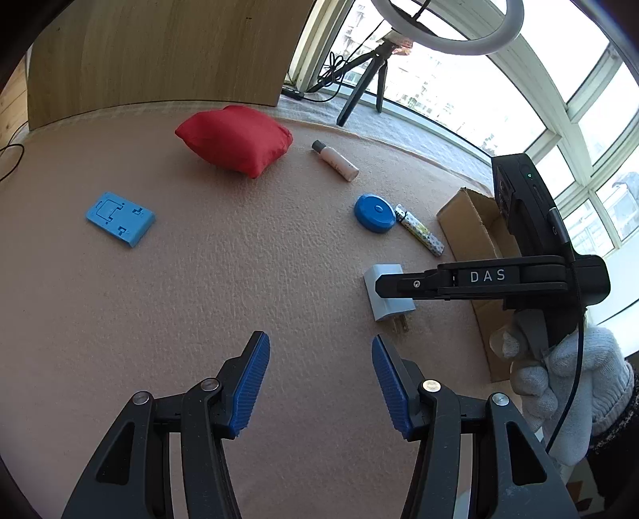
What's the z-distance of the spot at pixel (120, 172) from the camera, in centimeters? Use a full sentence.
The estimated depth of the spot at pixel (120, 172) from the camera is 18.6 centimetres.

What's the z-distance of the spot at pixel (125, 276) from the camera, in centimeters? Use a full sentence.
The estimated depth of the spot at pixel (125, 276) from the camera is 15.0 centimetres.

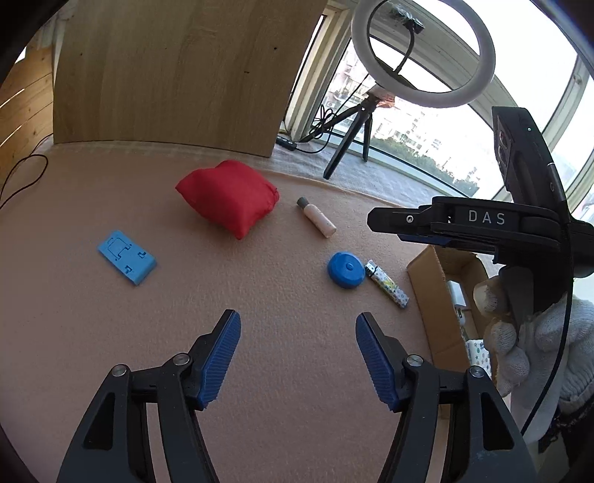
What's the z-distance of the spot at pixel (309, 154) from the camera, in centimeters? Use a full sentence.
The estimated depth of the spot at pixel (309, 154) from the camera is 46.1 centimetres.

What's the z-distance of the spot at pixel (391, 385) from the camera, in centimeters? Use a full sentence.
The estimated depth of the spot at pixel (391, 385) from the camera is 6.4 centimetres.

